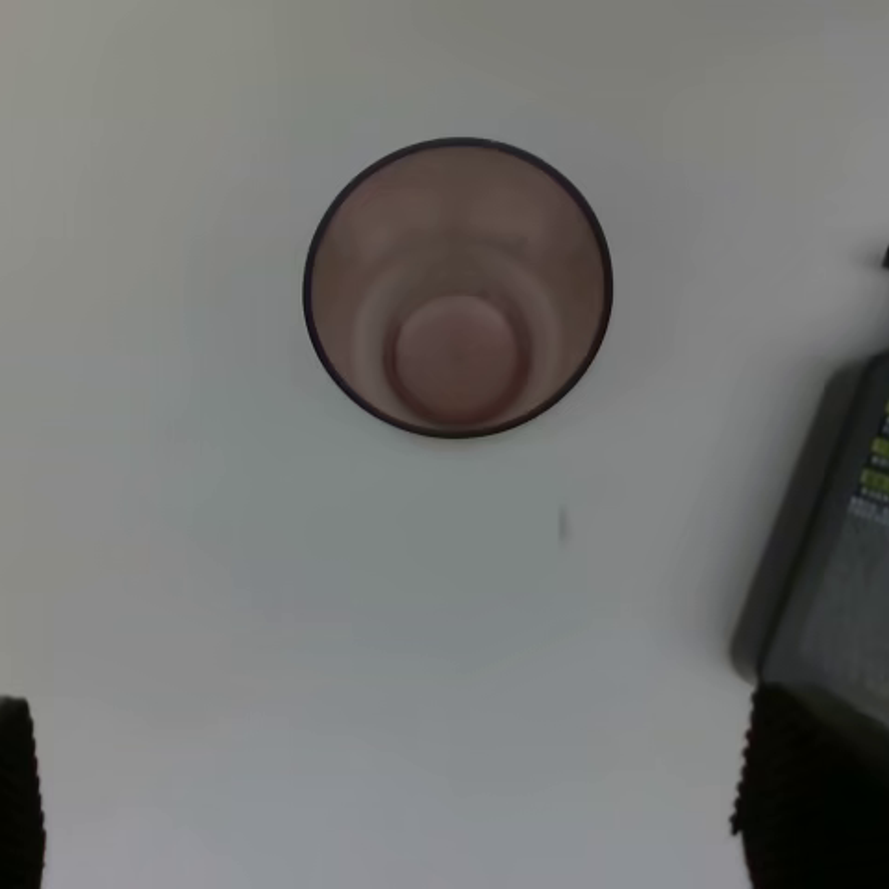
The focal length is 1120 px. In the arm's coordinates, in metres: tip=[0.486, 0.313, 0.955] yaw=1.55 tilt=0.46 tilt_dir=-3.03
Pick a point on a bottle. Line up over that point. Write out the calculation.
Bottle: pixel (869, 538)
Going straight down, the gripper lands at: (415, 587)
Error right in the image ≈ 0.122 m
Error up in the image ≈ 0.017 m
Image right, in the arm's axes = (cos(yaw), sin(yaw)) = (cos(1.55), sin(1.55)) = (0.021, 1.000)
Image up, in the arm's axes = (-sin(yaw), cos(yaw)) = (-1.000, 0.021)
Move = error right × image right + error up × image up = 0.122 × (0.021, 1.000) + 0.017 × (-1.000, 0.021) = (-0.014, 0.122) m
Target = tip + move = (0.486, 0.313) + (-0.014, 0.122) = (0.472, 0.435) m
Distance to move = √((-0.014)² + 0.122²) = 0.123 m
Lined up to begin with (within 0.02 m)? 0.123 ≥ 0.02, so no
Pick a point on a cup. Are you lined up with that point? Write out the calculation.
Cup: pixel (460, 286)
Going straight down, the gripper lands at: (415, 587)
Error right in the image ≈ 0.015 m
Error up in the image ≈ 0.094 m
Image right, in the arm's axes = (cos(yaw), sin(yaw)) = (cos(1.55), sin(1.55)) = (0.021, 1.000)
Image up, in the arm's axes = (-sin(yaw), cos(yaw)) = (-1.000, 0.021)
Move = error right × image right + error up × image up = 0.015 × (0.021, 1.000) + 0.094 × (-1.000, 0.021) = (-0.094, 0.017) m
Target = tip + move = (0.486, 0.313) + (-0.094, 0.017) = (0.392, 0.330) m
Distance to move = √((-0.094)² + 0.017²) = 0.096 m
Lined up (within 0.02 m)? 0.096 ≥ 0.02, so no
